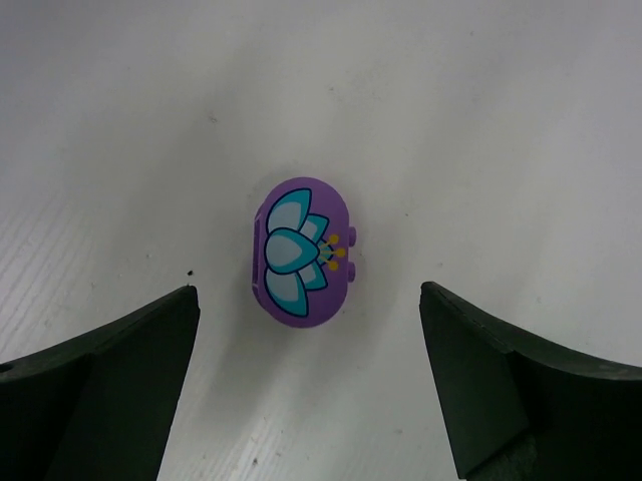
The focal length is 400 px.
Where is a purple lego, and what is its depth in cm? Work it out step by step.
Pixel: (304, 270)
Edges: (301, 327), (308, 178)
Apparent size = √((308 - 301)² + (327 - 178)²) = 149 px
True size ≈ 6.2 cm
Distance = focal length · true size / apparent size = 400 · 6.2 / 149 = 16.6 cm
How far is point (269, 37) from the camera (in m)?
0.20
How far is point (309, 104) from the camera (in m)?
0.20
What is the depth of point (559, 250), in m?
0.24
